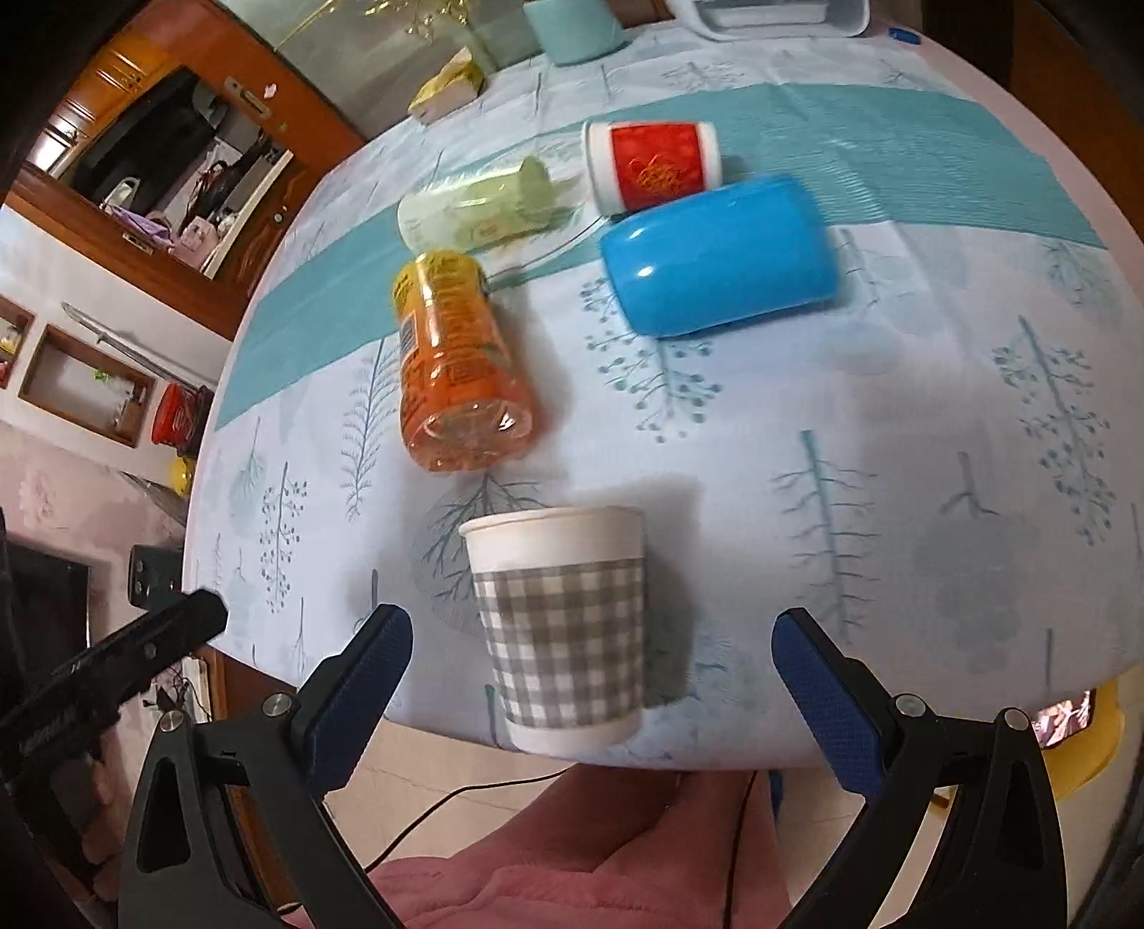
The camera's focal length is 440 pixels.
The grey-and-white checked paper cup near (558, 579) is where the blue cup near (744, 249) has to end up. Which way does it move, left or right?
left
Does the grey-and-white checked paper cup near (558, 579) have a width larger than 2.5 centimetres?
yes
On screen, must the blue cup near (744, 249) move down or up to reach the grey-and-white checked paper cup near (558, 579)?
down
